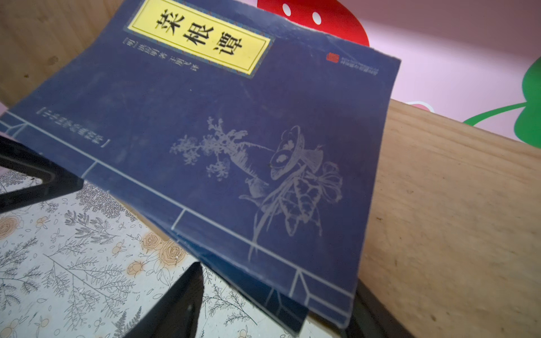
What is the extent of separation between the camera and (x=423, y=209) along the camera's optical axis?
0.125m

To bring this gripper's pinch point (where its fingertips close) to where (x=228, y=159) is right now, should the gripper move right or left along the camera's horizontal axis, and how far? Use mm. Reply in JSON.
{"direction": "left", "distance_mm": 18}

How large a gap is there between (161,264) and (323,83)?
0.326 meters

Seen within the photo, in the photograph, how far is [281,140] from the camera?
3.70 inches

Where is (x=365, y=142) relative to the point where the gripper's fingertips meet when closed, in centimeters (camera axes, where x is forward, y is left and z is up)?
(0.2, -4.9, 6.2)

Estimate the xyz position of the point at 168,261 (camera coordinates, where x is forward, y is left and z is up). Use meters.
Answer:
(0.295, 0.154, -0.138)

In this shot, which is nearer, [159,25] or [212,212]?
[212,212]

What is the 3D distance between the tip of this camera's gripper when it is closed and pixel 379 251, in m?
0.065

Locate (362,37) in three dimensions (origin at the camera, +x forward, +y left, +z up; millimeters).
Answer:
(241, -121, 153)

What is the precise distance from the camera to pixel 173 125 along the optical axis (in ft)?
0.312

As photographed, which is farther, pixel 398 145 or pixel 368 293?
pixel 398 145

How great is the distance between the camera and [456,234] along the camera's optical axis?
0.382ft

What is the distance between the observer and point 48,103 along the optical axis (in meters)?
0.094

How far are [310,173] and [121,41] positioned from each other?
0.130m

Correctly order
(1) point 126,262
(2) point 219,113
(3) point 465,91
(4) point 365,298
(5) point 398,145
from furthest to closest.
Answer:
(1) point 126,262
(3) point 465,91
(5) point 398,145
(2) point 219,113
(4) point 365,298

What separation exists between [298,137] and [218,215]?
0.169 feet

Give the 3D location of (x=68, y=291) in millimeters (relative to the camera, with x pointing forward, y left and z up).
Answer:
(266, 279, -164)

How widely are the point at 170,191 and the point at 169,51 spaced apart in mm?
84

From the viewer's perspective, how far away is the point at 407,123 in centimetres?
17.4

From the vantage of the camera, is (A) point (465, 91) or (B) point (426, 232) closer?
(B) point (426, 232)

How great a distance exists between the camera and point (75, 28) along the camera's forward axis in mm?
122

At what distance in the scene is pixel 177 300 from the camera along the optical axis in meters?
0.070

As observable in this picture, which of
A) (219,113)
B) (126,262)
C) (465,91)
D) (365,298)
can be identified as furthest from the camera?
(126,262)

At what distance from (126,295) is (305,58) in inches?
13.99

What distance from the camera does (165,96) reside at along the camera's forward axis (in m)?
0.102

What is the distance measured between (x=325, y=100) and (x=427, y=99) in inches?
9.26

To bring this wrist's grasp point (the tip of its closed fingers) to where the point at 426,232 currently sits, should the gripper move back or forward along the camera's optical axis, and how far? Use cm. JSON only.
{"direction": "forward", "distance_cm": 2.1}
